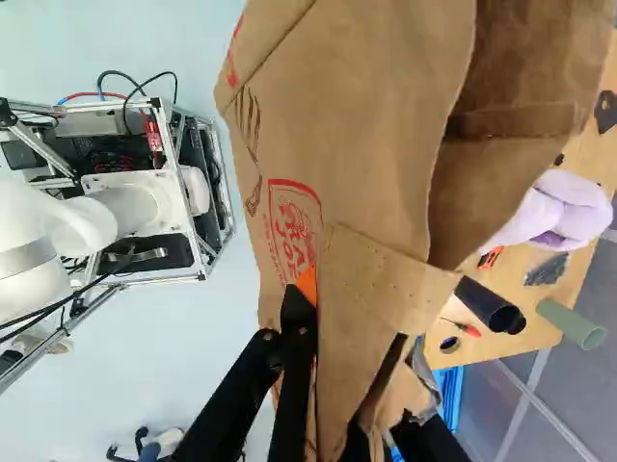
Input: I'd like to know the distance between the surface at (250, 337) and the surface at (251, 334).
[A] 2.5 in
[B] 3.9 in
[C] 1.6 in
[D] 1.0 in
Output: [D] 1.0 in
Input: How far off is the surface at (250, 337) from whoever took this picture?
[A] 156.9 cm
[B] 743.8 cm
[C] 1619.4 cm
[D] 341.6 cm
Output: [A] 156.9 cm
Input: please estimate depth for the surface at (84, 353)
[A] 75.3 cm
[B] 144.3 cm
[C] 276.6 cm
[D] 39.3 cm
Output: [B] 144.3 cm
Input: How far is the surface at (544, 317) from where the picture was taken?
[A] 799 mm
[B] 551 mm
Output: [A] 799 mm
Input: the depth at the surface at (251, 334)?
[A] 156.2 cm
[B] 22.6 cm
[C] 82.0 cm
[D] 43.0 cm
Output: [A] 156.2 cm
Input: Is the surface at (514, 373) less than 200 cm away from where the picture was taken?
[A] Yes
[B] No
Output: [A] Yes
